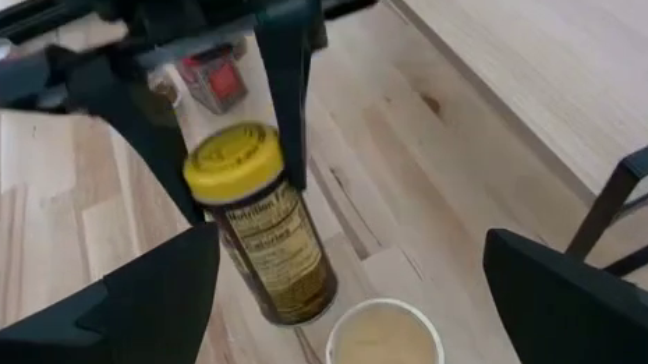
Prompt: Camera-to-pixel (457, 241) range?
(1) 0.844 m
(2) 0.555 m
(3) 0.365 m
(4) 0.240 m
Response: 3

Prompt: For this photo, is pixel (375, 190) or pixel (165, 304) closer to the camera?
(1) pixel (165, 304)
(2) pixel (375, 190)
Response: 1

Prompt: Which is the more faraway one, pixel (4, 313) or pixel (567, 286)?
(1) pixel (567, 286)
(2) pixel (4, 313)
Response: 2

Prompt: Please verify whether the lens is less than 0.7 m from pixel (446, 195).
(1) Yes
(2) No
Response: 1

